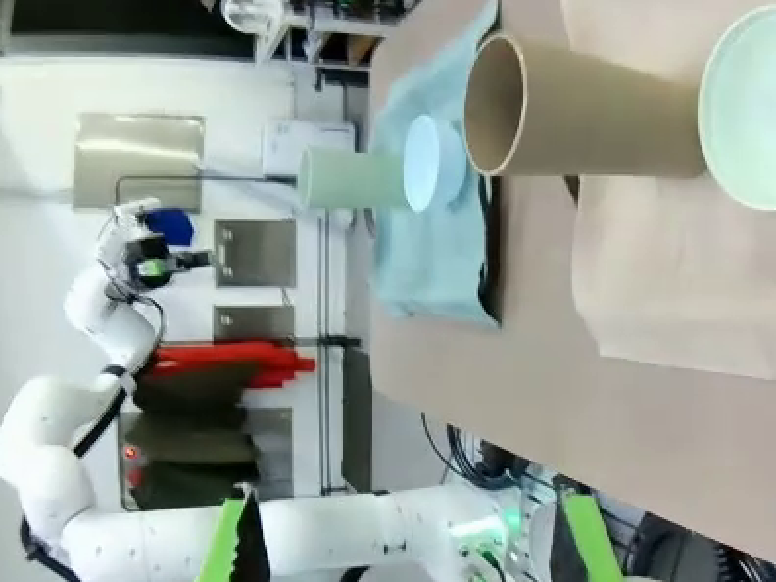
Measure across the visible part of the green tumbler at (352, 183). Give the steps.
Actual size ≈ 7.4 cm
Edge pixels: (352, 153), (352, 206)
Apparent size = 206 − 153 = 53 px
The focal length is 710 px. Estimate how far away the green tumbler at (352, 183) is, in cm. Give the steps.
Distance from the camera = focal length × actual size / apparent size = 710 × 7.4 / 53 = 99.1 cm
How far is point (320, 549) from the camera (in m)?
0.940
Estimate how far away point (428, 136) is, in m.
0.816
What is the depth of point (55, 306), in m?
4.234
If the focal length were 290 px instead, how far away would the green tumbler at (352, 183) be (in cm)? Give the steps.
Distance from the camera = focal length × actual size / apparent size = 290 × 7.4 / 53 = 40.5 cm
